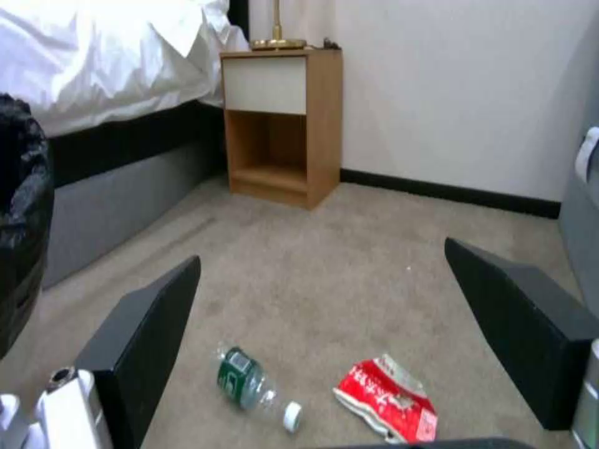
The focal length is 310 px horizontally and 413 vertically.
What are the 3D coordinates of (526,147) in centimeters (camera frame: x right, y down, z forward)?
(79.5, -19.3, 106.3)

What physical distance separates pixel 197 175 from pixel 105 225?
0.53 metres

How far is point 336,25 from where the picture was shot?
1271 millimetres

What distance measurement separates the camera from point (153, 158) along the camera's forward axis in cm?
109.7

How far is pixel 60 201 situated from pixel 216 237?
1.402 ft

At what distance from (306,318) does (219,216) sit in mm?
585

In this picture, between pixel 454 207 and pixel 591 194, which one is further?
pixel 454 207

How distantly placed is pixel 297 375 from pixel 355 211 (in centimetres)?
67.3

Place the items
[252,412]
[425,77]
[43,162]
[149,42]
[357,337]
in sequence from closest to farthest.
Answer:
[43,162] < [252,412] < [357,337] < [149,42] < [425,77]

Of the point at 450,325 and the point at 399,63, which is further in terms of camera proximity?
the point at 399,63

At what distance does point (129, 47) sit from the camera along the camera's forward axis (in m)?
0.89

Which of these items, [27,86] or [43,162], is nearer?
[43,162]

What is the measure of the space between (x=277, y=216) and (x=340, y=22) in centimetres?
66.3

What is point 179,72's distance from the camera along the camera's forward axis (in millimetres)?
1027

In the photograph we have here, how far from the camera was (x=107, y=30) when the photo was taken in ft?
2.77

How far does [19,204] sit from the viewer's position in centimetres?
32.4

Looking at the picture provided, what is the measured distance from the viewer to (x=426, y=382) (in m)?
0.56

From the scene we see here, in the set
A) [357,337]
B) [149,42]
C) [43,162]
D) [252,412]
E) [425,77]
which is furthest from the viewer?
[425,77]

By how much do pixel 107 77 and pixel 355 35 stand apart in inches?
35.43

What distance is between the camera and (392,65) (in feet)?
3.95

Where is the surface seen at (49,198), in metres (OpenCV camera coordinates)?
(-0.290, -0.020, 0.352)

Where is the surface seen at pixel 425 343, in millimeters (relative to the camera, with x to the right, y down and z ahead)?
(262, 191, 635)

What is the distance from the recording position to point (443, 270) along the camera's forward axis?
844 millimetres
